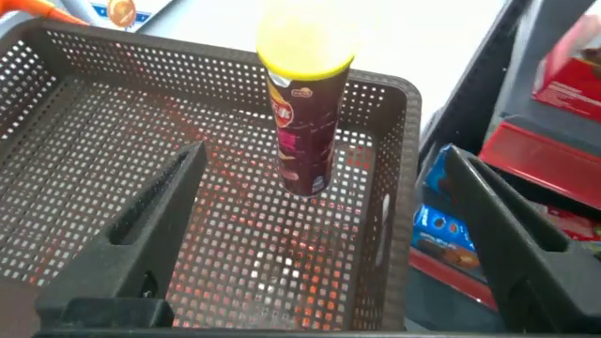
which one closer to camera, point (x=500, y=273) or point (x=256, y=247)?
point (x=500, y=273)
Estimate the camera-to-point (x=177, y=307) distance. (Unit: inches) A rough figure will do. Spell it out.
twelve inches
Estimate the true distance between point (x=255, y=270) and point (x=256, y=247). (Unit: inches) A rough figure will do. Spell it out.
one inch
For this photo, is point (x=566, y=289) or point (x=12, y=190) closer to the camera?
point (x=566, y=289)
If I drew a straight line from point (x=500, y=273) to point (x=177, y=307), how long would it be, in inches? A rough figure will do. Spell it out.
twelve inches
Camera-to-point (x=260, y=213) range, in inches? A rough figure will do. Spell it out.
fourteen inches
